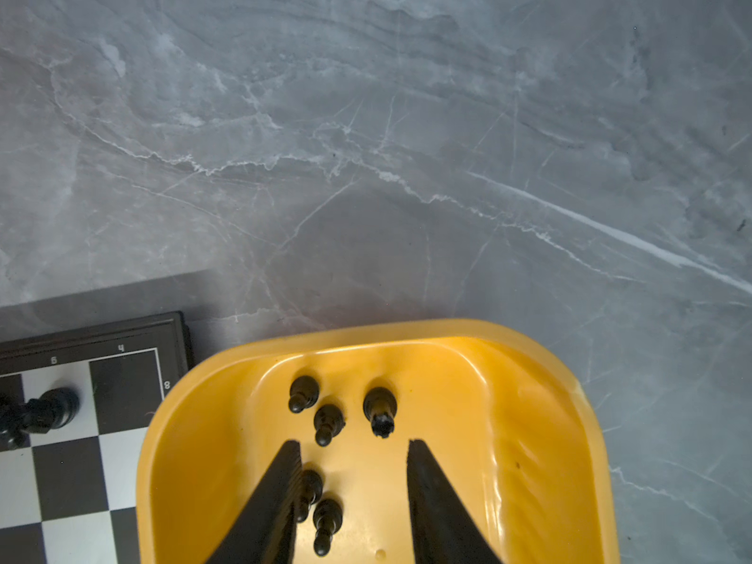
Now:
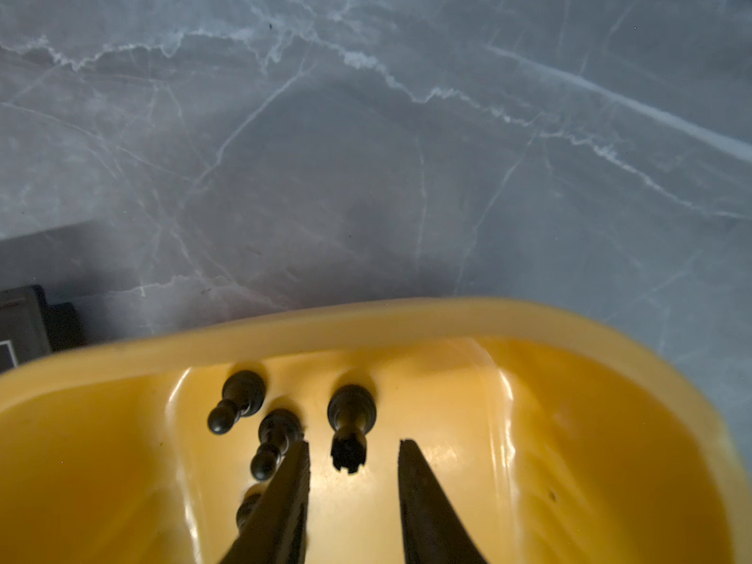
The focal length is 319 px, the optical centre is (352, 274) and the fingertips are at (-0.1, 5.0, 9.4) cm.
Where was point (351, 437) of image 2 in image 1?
[384, 413]
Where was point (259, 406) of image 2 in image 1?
[315, 401]
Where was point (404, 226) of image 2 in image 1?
[416, 279]
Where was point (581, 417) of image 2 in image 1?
[531, 405]
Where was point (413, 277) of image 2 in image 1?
[421, 313]
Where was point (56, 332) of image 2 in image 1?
[187, 343]
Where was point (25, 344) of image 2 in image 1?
[167, 350]
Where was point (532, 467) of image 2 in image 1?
[504, 447]
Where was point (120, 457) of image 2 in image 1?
[222, 432]
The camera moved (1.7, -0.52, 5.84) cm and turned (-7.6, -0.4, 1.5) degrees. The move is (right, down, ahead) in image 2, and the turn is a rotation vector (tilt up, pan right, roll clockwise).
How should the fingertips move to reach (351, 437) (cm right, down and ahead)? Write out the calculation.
In image 1: (384, 413)
Lens distortion: small
Corrected for the turn = (384, 413) rotated by (7.6, 0.4, -1.5) degrees = (388, 364)
Shift in y = 364 − 437 = -73 px
Pixels from centre = 364 − 274 = 90 px
Depth = (focal length × move down − pixels from centre × move ahead) ÷ shift = (319 × (-0.52) − 90 × 5.84) ÷ (-73) = (-165.88 − 525.6) ÷ (-73) = -691.48 ÷ (-73) = 9.5 cm
Right of the camera ≈ 0.0 cm
Down from the camera ≈ 4.5 cm
Offset = (right, down, depth) − fingertips = (0.0, 4.5, 9.5) − (-0.1, 5.0, 9.4) = (0.1, -0.5, 0.1) cm
Would closing now pinch that exact spot? yes
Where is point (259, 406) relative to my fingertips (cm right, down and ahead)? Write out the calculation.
In image 1: (315, 401)
Lens distortion: small
Corrected for the turn = (315, 401) rotated by (7.6, 0.4, -1.5) degrees = (321, 355)
Shift in x = 321 − 259 = 62 px
Pixels from centre = 321 − 352 = -31 px
Depth = (focal length × move right − pixels from centre × move ahead) ÷ shift = (319 × 1.7 − (-31) × 5.84) ÷ 62 = (542.3 − (-181.04)) ÷ 62 = 723.34 ÷ 62 = 11.7 cm
Right of the camera ≈ -3.4 cm
Down from the camera ≈ 4.5 cm
Offset = (right, down, depth) − fingertips = (-3.4, 4.5, 11.7) − (-0.1, 5.0, 9.4) = (-3.3, -0.5, 2.3) cm
Would closing now pinch that exact spot? no
